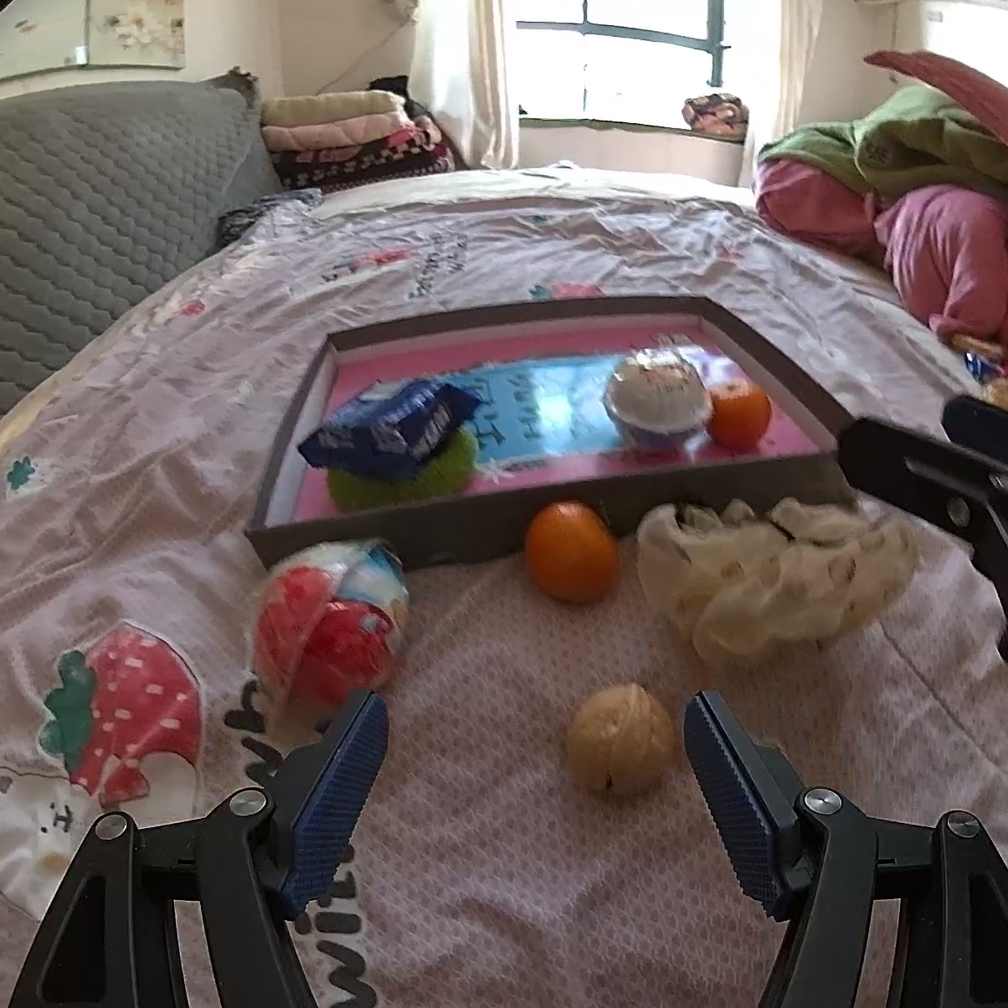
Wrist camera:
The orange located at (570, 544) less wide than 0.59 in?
no
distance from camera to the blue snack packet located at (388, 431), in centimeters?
around 20.5 cm
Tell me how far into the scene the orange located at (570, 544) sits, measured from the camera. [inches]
around 7.4 in
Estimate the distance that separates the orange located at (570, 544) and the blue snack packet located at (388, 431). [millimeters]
around 90 mm
